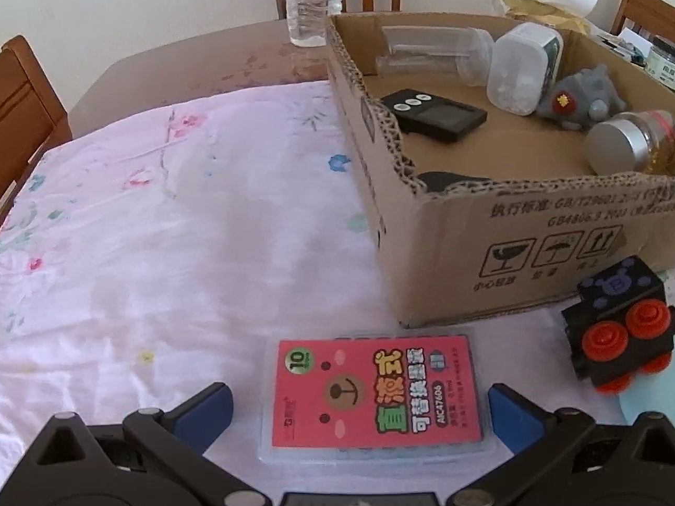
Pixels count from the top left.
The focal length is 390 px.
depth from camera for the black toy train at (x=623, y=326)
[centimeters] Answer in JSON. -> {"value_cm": 12.7}
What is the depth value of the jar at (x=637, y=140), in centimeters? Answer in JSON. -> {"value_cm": 17.3}
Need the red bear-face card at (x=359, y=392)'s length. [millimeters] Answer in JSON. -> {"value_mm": 78}
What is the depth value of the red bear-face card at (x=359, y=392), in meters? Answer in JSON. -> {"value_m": 0.144}
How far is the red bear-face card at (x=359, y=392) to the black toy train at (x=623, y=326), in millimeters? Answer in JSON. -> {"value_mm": 108}
